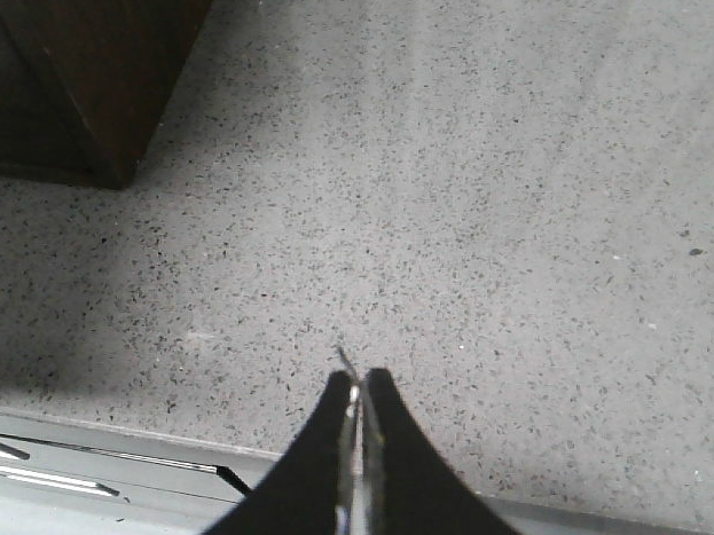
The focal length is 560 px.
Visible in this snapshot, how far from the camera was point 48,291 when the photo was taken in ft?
0.917

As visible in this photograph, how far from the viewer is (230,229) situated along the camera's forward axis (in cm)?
29.6

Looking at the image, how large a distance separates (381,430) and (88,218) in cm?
26.0

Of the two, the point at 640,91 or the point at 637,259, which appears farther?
the point at 640,91

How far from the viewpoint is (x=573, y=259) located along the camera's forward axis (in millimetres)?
286

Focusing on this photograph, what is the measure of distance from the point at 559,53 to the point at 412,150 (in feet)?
0.422

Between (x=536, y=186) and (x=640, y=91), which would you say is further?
(x=640, y=91)

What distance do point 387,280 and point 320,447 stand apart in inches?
7.79

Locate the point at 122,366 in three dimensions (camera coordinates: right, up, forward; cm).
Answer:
(-10.7, -4.5, 26.1)

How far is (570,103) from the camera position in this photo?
0.340m

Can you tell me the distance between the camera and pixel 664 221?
296 mm

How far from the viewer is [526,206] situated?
302 mm

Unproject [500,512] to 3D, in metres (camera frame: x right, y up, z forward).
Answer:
(0.061, -0.104, 0.241)

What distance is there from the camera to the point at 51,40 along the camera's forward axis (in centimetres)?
22.5

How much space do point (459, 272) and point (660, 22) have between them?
0.247 m

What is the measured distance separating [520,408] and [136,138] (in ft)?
0.792

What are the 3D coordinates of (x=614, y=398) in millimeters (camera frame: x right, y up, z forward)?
(115, -58, 251)

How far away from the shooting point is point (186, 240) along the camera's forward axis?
29.3cm

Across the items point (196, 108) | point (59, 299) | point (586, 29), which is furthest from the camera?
point (586, 29)

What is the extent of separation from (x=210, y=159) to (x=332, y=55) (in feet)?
0.365

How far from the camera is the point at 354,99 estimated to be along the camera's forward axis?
0.344 m

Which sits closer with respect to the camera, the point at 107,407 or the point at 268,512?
the point at 268,512

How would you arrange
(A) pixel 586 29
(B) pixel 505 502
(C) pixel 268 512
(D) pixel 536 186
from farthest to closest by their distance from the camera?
1. (A) pixel 586 29
2. (D) pixel 536 186
3. (B) pixel 505 502
4. (C) pixel 268 512
